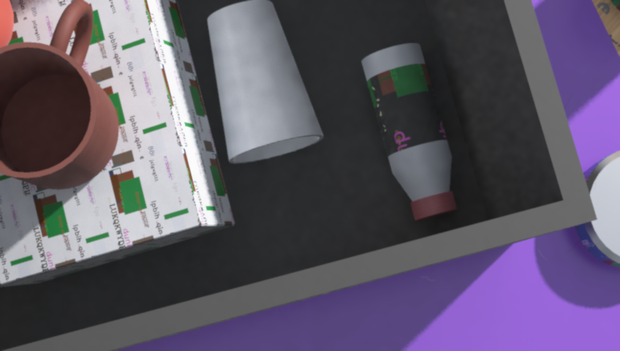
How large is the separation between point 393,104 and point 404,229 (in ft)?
0.305

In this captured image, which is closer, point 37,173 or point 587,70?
point 37,173

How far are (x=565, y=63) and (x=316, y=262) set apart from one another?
233 millimetres

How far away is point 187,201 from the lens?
2.138 feet

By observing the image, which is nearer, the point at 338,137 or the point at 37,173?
the point at 37,173

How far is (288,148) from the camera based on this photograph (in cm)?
75.3

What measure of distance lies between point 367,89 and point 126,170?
196mm

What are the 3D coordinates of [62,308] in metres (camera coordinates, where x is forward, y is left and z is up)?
(0.744, 0.175, -0.095)

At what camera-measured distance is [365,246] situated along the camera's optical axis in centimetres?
74.9

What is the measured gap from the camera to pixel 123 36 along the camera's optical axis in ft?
2.192

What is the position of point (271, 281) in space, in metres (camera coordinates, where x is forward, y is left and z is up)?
(0.530, 0.019, -0.053)

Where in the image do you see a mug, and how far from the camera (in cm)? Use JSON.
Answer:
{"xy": [55, 108], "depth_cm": 66.2}

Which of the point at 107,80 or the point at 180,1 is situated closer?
the point at 107,80

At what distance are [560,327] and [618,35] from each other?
0.218 metres

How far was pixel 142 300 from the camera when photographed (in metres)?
0.745

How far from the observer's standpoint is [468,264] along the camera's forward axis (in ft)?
2.463

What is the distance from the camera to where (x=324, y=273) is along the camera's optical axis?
53.1 centimetres

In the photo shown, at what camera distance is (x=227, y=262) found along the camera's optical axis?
748mm
